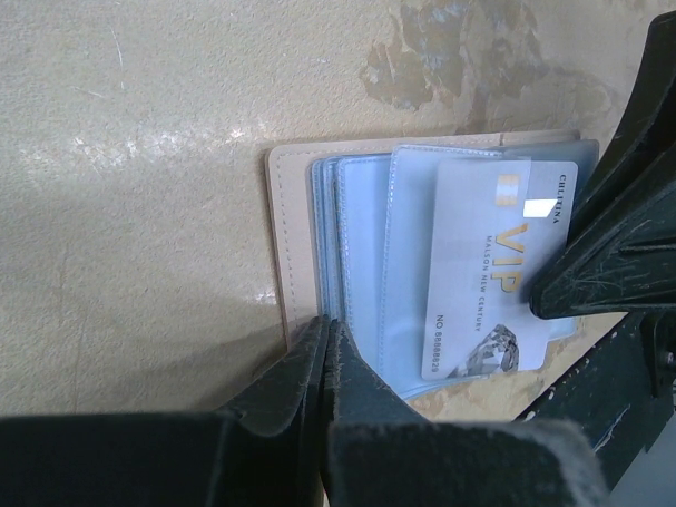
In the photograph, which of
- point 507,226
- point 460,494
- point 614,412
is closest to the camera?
point 460,494

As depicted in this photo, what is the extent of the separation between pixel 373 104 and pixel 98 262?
0.349 feet

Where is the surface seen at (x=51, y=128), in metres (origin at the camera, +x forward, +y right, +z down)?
(0.105, -0.068, -0.030)

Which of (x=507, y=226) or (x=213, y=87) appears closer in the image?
(x=213, y=87)

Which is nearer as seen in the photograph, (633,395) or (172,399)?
(172,399)

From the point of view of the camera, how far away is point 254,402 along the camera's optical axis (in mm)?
80

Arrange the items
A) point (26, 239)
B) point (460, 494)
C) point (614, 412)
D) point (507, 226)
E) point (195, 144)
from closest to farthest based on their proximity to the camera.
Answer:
point (460, 494) → point (26, 239) → point (195, 144) → point (507, 226) → point (614, 412)

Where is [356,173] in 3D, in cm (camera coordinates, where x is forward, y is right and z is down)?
(14.0, 0.6, -2.6)

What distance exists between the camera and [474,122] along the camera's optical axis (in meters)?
0.197

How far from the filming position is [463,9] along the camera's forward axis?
0.187m

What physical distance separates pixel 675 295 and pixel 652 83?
0.080m

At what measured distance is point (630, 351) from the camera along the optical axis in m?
0.317

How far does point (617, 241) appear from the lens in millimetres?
143

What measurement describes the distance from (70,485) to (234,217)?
0.351 feet

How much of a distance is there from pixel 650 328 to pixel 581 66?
0.208m

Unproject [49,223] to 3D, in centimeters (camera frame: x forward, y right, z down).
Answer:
(10.6, -6.9, -0.7)

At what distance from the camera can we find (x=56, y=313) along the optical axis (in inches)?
4.23

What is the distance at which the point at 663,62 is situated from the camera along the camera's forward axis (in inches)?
6.12

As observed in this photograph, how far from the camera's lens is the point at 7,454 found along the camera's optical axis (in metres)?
0.031

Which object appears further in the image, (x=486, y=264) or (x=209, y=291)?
(x=486, y=264)

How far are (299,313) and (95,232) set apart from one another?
6.4 cm

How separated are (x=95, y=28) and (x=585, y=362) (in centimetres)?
30.7

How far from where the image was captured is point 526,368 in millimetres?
175
